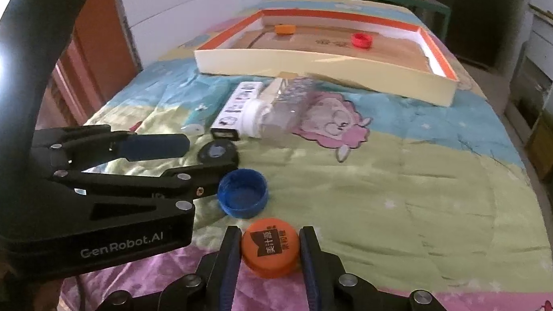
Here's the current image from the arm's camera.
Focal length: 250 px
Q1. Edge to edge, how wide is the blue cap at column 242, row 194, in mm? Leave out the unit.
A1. 30

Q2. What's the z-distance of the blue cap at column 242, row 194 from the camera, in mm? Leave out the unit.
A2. 153

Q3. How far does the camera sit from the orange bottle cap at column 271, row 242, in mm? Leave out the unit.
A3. 116

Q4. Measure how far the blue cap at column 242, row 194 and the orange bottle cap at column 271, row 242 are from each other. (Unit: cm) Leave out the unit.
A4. 4.5

